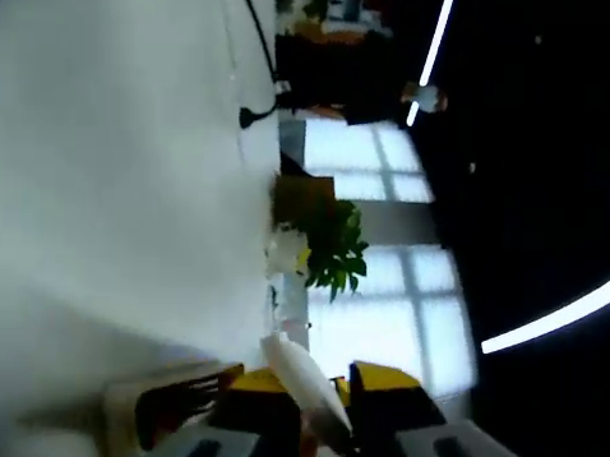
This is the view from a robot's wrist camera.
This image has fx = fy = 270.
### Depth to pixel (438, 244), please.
About 298.1 cm.

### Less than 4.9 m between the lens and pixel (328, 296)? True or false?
True.

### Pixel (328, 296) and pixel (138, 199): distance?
approx 262.8 cm

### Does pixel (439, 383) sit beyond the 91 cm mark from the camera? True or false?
True.

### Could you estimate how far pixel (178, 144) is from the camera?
Close to 18.7 cm.

